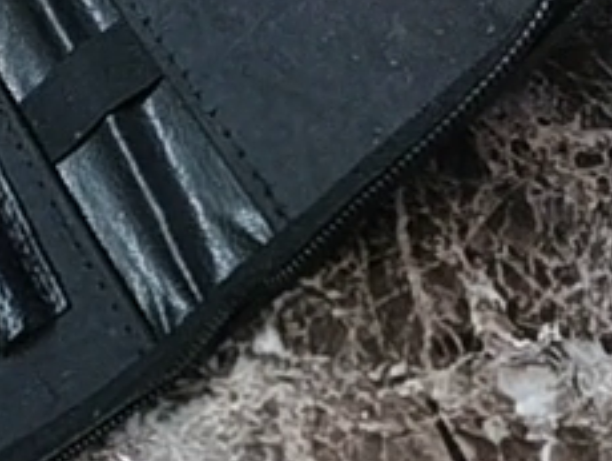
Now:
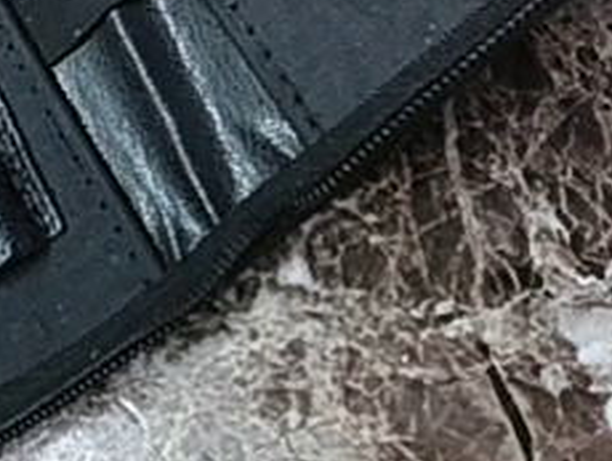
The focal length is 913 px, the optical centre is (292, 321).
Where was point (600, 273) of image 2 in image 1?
[533, 336]
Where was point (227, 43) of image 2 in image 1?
[207, 145]
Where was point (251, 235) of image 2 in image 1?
[229, 310]
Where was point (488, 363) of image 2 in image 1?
[436, 417]
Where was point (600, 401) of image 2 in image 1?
[536, 447]
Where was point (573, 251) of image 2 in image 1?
[509, 318]
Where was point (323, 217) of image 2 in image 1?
[291, 294]
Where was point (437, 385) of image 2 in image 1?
[393, 437]
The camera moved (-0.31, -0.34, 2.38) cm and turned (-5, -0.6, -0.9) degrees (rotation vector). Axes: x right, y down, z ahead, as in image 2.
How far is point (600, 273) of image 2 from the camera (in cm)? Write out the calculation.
Match in image 1: (533, 336)
Lens distortion: too large to triangulate
Depth ≈ 14.5 cm
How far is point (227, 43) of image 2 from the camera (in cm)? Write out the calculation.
Match in image 1: (207, 145)
Lens distortion: too large to triangulate
Depth ≈ 14.6 cm
